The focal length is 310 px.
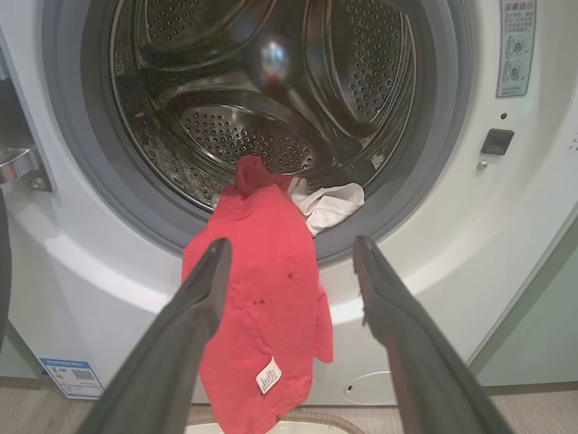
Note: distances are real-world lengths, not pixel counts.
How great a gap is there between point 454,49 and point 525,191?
0.146m

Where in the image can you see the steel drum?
[252, 84]

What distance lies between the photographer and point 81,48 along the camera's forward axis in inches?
8.65

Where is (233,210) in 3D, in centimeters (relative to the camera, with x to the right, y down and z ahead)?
(-6.3, -0.7, 35.7)

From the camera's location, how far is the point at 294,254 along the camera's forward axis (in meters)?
0.329

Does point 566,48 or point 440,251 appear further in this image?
point 440,251

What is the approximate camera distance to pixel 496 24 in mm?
207

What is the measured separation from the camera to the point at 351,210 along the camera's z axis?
34.5 centimetres

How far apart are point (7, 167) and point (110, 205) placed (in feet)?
0.264

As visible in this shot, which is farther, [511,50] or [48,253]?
[48,253]

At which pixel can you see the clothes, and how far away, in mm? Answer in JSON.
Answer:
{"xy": [259, 288], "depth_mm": 329}

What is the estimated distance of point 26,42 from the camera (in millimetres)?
216

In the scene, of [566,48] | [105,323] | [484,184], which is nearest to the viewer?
[566,48]

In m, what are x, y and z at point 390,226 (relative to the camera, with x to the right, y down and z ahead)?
(0.102, 0.010, 0.313)

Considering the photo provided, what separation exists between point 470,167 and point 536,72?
0.286 ft

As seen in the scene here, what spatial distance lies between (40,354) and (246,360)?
1.002 ft

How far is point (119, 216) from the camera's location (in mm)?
307

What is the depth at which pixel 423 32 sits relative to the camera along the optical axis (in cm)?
21.9

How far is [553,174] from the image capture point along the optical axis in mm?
257
